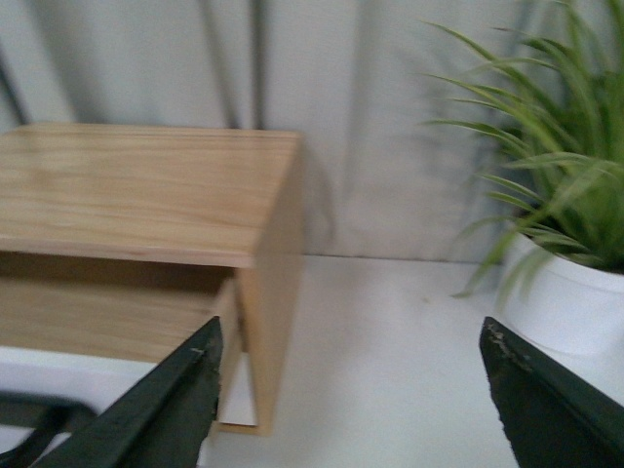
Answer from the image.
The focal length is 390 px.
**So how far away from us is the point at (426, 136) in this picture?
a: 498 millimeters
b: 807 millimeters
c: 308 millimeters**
a: 498 millimeters

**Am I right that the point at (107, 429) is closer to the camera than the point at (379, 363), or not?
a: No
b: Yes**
b: Yes

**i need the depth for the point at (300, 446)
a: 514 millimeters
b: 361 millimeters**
b: 361 millimeters

